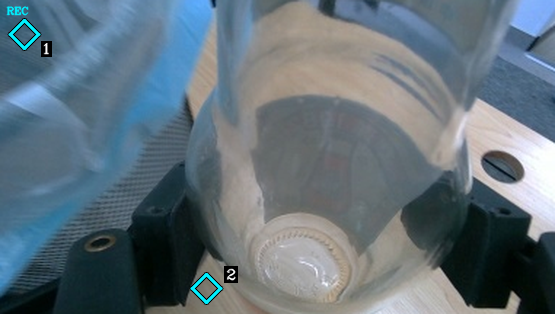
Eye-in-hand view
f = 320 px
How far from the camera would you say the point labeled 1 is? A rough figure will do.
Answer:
0.27 m.
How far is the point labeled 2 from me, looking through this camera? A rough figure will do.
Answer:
0.32 m.
